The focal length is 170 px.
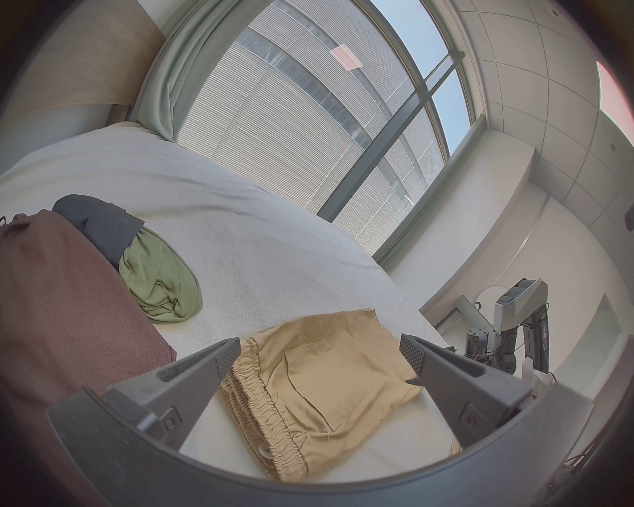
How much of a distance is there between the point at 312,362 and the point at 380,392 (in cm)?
14.4

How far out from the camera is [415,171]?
1.649 metres

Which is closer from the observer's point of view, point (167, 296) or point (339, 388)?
point (167, 296)

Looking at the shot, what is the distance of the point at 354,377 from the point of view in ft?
0.847

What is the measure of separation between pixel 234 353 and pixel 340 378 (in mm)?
230

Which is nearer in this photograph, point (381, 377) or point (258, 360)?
point (258, 360)

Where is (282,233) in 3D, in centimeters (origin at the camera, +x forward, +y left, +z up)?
(61.0, 12.4, 7.3)

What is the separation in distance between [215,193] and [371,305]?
2.231 feet

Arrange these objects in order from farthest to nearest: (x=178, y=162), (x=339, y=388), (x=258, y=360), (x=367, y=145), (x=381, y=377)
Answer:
1. (x=367, y=145)
2. (x=178, y=162)
3. (x=381, y=377)
4. (x=339, y=388)
5. (x=258, y=360)

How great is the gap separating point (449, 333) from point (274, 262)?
268.8 centimetres

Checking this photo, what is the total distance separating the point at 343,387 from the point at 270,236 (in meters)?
0.447

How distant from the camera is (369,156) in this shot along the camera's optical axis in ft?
4.381

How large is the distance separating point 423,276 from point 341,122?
180.6cm

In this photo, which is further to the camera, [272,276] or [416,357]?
[272,276]

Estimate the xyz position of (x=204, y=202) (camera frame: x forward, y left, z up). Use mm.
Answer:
(418, 316, 146)

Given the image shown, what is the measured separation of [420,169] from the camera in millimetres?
1666

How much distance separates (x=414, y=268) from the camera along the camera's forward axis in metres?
1.878

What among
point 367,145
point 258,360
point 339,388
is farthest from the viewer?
point 367,145

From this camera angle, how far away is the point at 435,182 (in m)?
1.698

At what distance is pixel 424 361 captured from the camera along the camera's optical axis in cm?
6.5

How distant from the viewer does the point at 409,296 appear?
1859 millimetres

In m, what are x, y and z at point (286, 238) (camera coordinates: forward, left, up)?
(0.603, 0.108, 0.056)

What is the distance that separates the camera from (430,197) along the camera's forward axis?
1.724m
